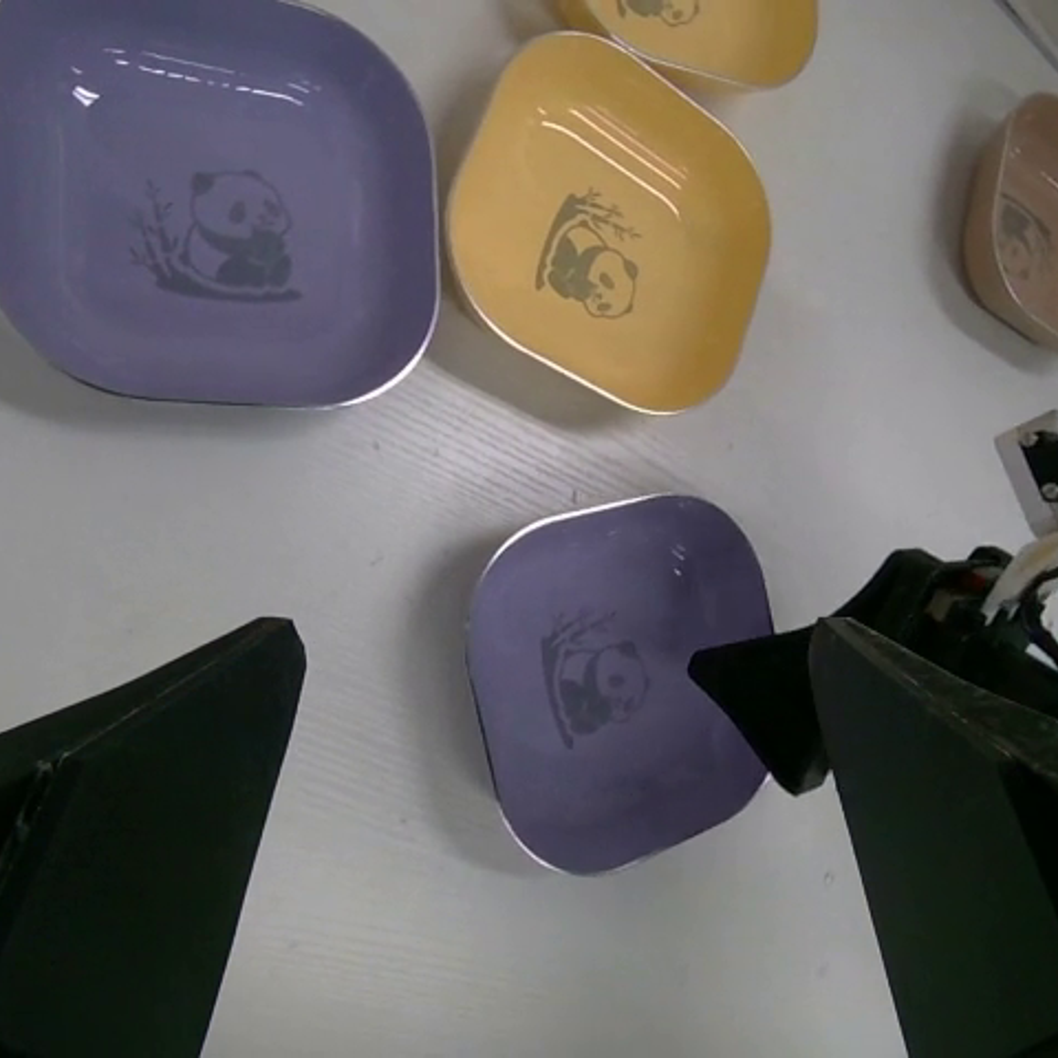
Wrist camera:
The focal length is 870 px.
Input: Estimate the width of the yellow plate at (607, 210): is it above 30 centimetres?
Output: No.
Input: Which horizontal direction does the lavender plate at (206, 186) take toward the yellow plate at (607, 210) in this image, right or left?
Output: Right.
